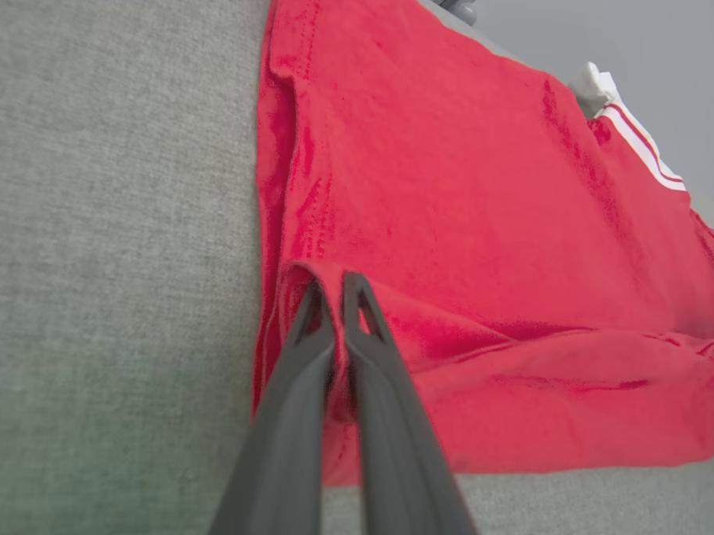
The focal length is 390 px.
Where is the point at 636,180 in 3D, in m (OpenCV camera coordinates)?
(0.219, -0.068, 0.299)

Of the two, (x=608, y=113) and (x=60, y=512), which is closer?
(x=60, y=512)

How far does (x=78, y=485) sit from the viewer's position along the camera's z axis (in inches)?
3.25

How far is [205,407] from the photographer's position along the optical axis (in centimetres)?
9.9

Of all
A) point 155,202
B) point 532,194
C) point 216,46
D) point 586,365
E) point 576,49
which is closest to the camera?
point 155,202

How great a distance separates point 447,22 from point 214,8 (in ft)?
0.483

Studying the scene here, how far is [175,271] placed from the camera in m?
0.104

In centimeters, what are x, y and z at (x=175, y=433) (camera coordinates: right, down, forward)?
(-4.5, 4.2, 9.4)

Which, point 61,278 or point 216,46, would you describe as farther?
point 216,46

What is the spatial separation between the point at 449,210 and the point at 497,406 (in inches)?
3.27

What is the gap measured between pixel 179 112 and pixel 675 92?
83.3cm

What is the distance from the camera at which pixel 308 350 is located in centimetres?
7.8

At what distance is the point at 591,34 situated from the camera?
54.5 cm

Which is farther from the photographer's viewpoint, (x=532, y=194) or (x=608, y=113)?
(x=608, y=113)

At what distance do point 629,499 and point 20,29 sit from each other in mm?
301

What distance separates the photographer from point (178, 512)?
0.298ft

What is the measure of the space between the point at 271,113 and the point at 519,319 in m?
0.135

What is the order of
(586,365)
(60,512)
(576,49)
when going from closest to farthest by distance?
(60,512) → (586,365) → (576,49)

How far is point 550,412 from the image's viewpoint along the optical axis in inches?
6.35

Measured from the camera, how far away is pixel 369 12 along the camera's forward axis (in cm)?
17.6

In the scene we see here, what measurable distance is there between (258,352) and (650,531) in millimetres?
220

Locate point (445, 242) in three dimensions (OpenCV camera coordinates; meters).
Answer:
(0.038, -0.010, 0.164)

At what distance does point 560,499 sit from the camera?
158 millimetres
